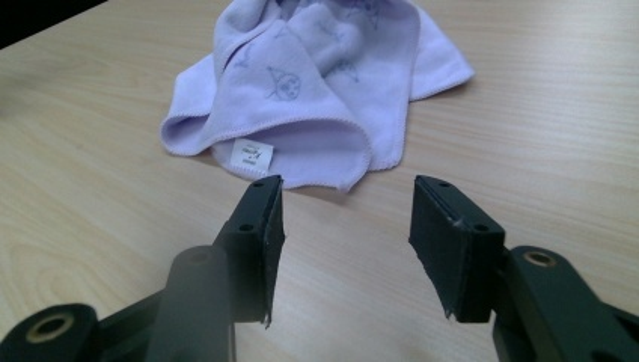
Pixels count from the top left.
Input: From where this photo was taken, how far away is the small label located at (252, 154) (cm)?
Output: Roughly 22 cm
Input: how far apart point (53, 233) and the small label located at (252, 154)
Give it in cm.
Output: Roughly 14 cm
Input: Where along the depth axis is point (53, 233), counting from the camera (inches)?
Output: Roughly 8 in
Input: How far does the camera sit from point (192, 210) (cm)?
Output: Roughly 21 cm
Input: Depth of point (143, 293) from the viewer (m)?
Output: Roughly 0.17 m
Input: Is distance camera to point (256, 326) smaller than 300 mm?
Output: Yes
